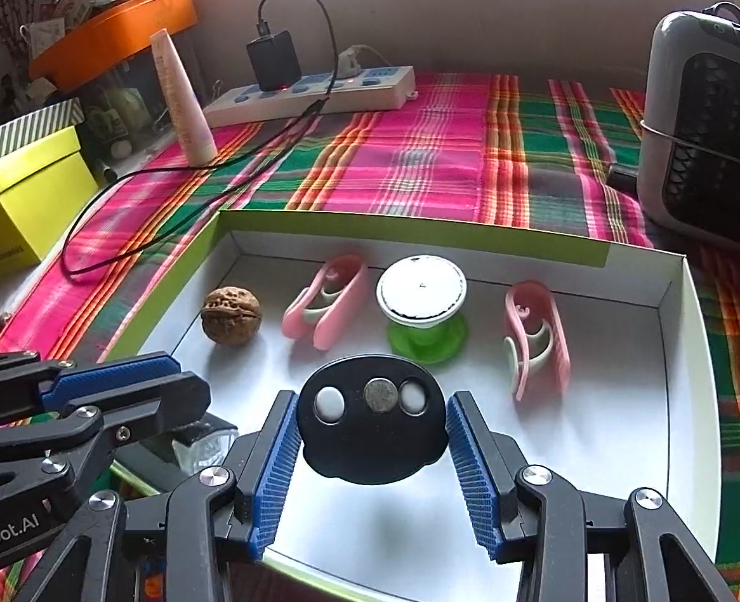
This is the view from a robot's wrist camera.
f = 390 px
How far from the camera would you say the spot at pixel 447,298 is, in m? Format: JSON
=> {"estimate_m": 0.141}
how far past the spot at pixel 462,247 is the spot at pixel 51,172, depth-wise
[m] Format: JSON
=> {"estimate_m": 0.152}
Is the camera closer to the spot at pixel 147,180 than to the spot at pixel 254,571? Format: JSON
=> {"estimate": false}
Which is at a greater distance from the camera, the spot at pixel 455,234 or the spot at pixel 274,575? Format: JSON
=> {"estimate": "spot at pixel 455,234"}
